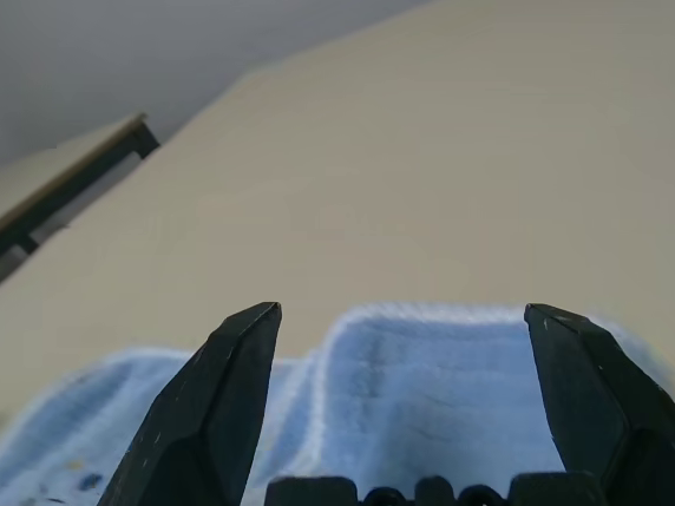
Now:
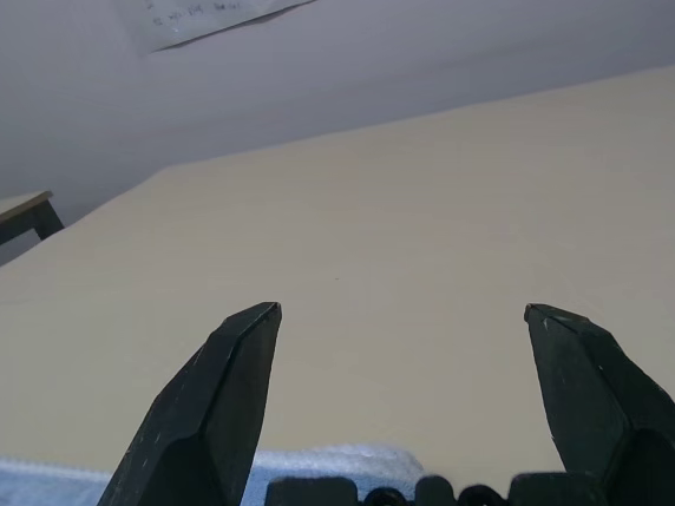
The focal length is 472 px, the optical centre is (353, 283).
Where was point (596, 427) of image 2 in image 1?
on the gripper
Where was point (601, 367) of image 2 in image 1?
on the gripper
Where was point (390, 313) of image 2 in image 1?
[526, 185]
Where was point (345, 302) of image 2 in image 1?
[470, 180]
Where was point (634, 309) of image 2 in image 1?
out of view
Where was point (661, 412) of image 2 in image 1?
on the gripper
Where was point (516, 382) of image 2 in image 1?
out of view
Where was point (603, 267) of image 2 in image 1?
out of view
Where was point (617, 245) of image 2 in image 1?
out of view
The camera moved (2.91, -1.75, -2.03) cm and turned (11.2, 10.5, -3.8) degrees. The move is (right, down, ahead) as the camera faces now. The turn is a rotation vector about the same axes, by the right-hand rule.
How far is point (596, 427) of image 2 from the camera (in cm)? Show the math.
In image 1: it moves with the camera, so can't triangulate
Depth ≈ 8.7 cm
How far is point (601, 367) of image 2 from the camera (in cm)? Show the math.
In image 1: it moves with the camera, so can't triangulate
Depth ≈ 8.8 cm
